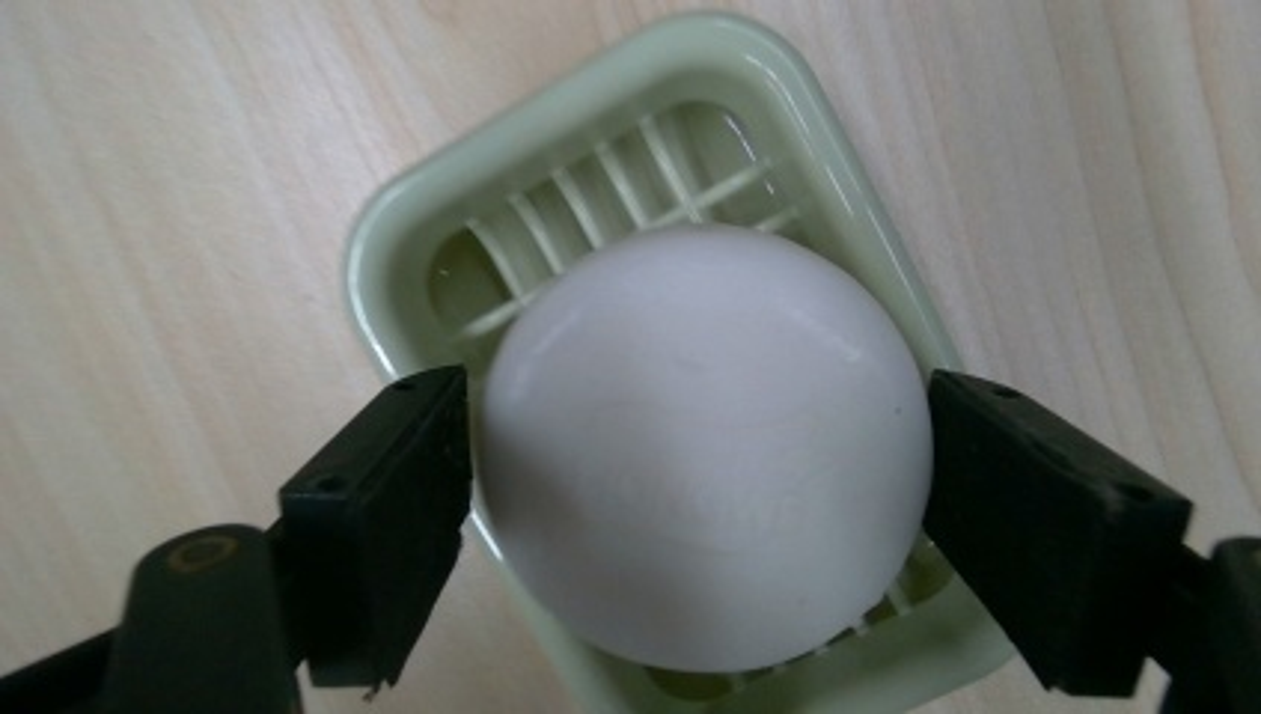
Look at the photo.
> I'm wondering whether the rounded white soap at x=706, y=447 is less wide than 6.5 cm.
yep
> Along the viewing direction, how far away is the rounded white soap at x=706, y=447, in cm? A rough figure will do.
7
